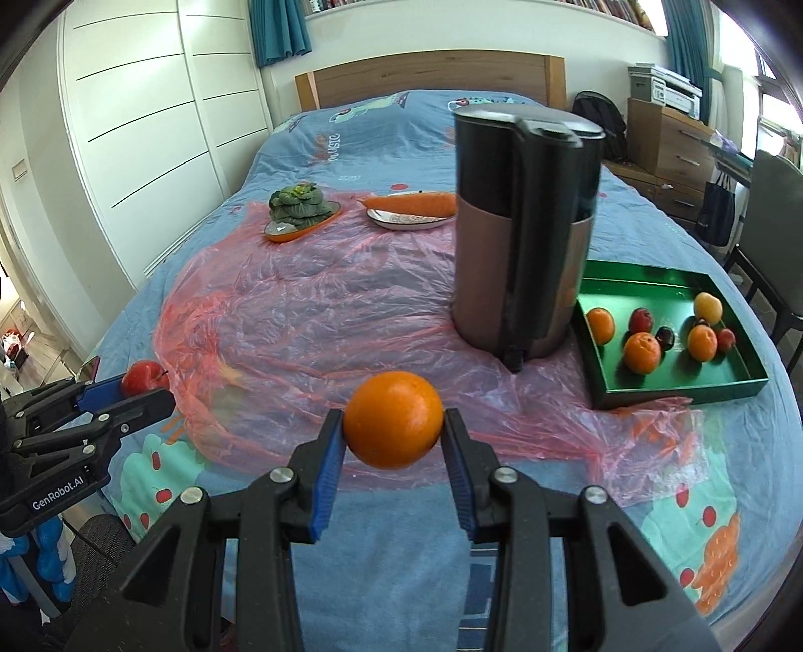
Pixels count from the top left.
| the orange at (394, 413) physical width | 1.4 in |
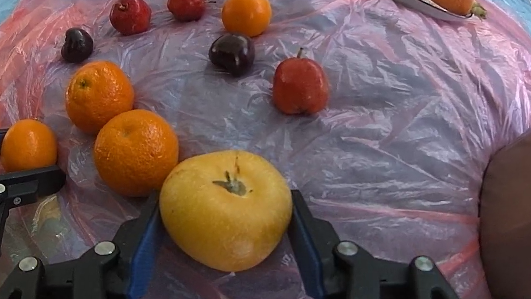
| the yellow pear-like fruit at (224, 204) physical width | 1.9 in |
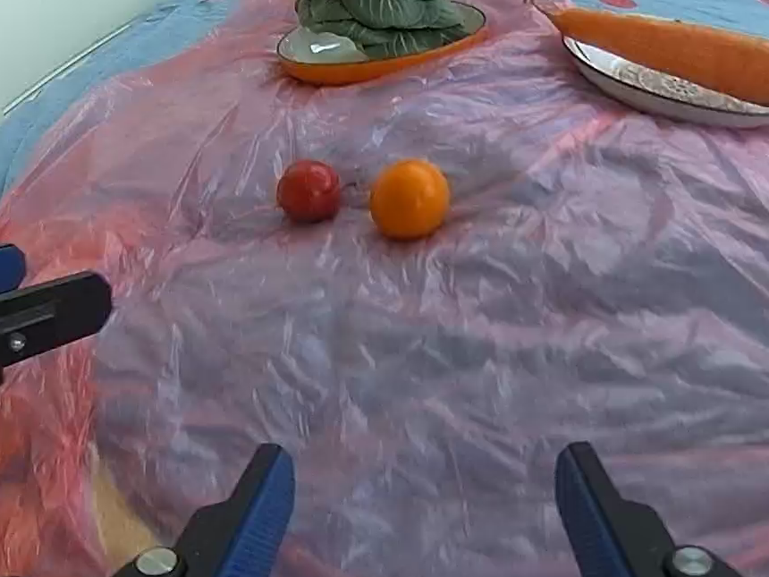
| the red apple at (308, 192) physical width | 1.3 in |
